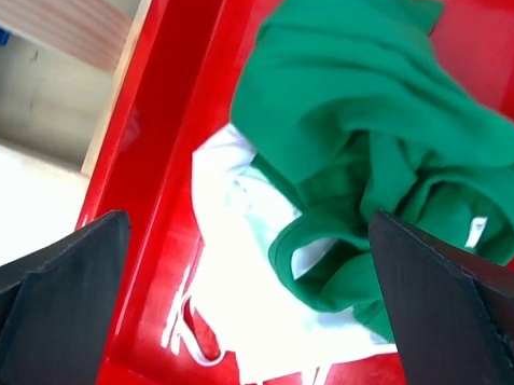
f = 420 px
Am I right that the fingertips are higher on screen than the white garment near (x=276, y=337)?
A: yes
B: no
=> A
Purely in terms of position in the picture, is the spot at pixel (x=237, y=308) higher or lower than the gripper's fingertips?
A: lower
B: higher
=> A
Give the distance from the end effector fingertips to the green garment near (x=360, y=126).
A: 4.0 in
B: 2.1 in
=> A
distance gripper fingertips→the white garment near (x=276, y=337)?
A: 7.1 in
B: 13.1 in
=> A
